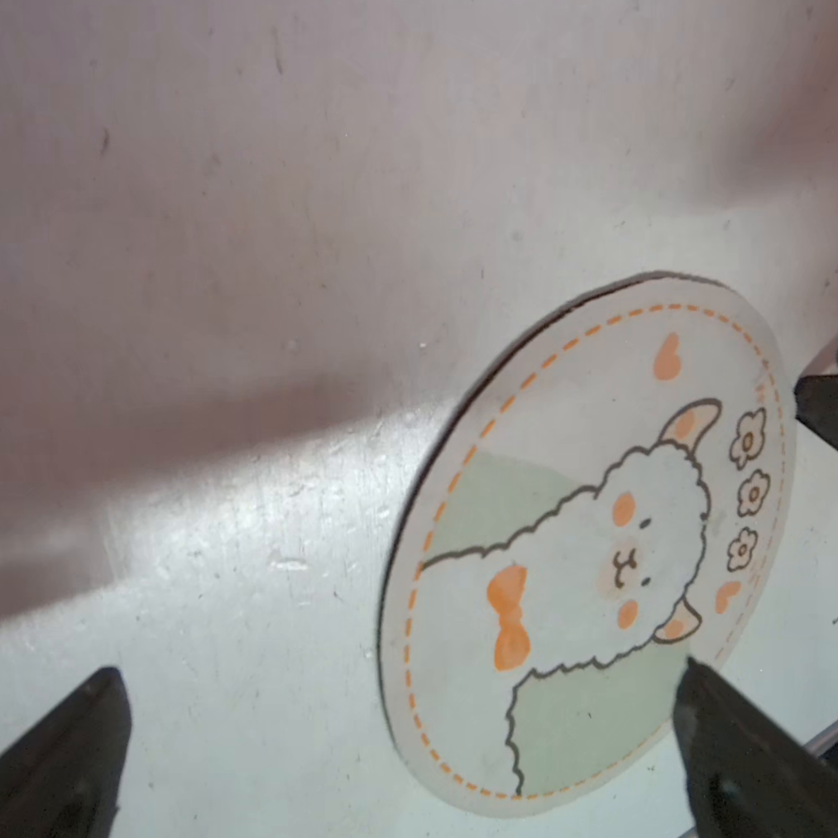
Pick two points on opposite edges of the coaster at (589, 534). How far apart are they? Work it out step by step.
Physical size ≈ 17.6 cm
Opposite edges: (469, 809), (702, 280)
Size in pixels = √((702 − 469)² + (809 − 280)²) = 578 px
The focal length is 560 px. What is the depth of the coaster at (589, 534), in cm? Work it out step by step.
Distance = focal length × physical size ÷ size in pixels = 560 × 17.6 ÷ 578 = 17.1 cm
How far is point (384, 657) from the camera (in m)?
0.150
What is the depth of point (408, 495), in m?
0.140
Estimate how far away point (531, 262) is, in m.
0.138
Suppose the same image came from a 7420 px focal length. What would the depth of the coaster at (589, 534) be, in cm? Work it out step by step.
Distance = focal length × physical size ÷ size in pixels = 7420 × 17.6 ÷ 578 = 225.9 cm
